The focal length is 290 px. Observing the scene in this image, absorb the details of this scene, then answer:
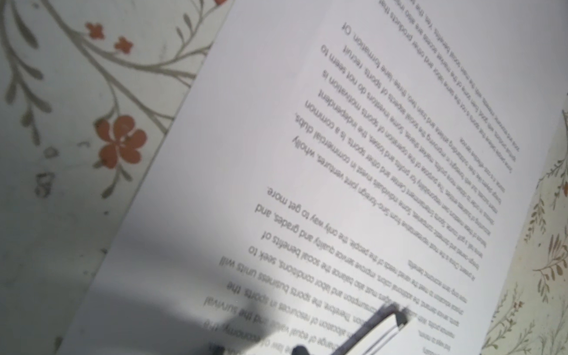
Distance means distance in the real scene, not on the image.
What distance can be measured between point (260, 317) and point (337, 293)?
3.5 cm

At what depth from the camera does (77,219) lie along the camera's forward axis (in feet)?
0.231

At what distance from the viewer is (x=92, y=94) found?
0.235ft

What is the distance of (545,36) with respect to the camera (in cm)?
19.6

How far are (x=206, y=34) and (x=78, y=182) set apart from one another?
0.052 m

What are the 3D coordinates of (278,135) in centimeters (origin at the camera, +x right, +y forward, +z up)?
(-0.2, 10.1, 1.3)

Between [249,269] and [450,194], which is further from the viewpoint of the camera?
[450,194]

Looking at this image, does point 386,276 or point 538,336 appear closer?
point 386,276

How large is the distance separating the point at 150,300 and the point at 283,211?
0.050 m

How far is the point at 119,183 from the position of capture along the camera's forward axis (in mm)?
75

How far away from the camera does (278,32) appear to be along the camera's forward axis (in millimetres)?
99

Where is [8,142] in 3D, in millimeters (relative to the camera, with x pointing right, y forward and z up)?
(-64, 63, 8)

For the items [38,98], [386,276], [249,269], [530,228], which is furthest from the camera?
[530,228]

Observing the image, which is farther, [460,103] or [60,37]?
[460,103]

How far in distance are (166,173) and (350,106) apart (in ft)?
0.240

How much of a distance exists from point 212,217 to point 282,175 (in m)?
0.028

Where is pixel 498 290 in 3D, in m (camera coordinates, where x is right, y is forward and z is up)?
(0.128, 0.186, -0.064)

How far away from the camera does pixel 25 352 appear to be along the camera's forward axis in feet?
0.214

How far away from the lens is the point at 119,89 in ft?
0.246

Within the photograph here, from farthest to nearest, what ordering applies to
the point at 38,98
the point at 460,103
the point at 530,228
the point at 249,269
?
the point at 530,228
the point at 460,103
the point at 249,269
the point at 38,98

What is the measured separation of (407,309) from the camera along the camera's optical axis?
0.143 metres

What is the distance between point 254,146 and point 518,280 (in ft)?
0.669

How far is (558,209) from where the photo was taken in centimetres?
22.6
